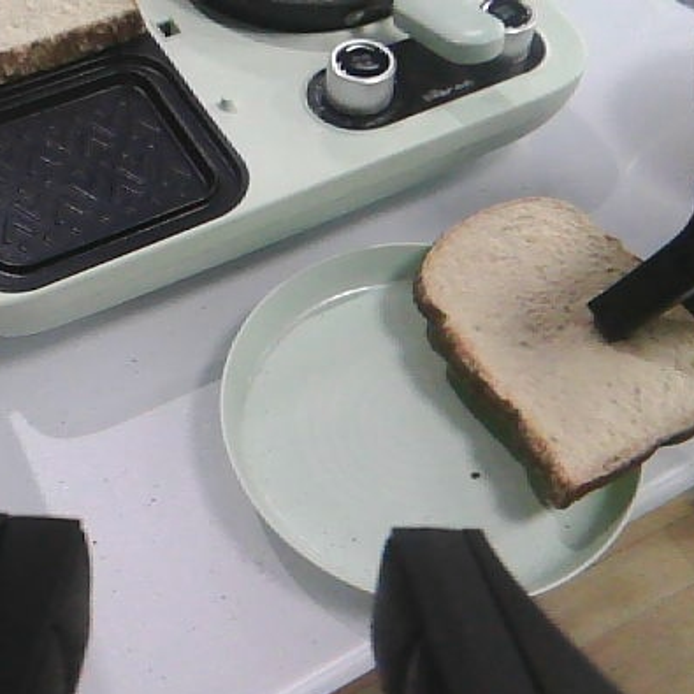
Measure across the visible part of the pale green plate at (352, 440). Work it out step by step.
Actual size ≈ 17.6 cm
Edges: (264, 298), (541, 591)
Size in pixels = √((541 - 264)² + (591 - 298)²) = 403 px
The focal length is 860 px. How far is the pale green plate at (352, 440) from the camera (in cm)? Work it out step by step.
Depth = focal length · actual size / size in pixels = 860 · 17.6 / 403 = 37.6 cm
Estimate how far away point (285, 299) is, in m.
0.416
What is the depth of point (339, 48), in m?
0.419
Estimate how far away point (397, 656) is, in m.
0.102
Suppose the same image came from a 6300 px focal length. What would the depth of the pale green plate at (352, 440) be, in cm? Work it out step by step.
Depth = focal length · actual size / size in pixels = 6300 · 17.6 / 403 = 275.1 cm
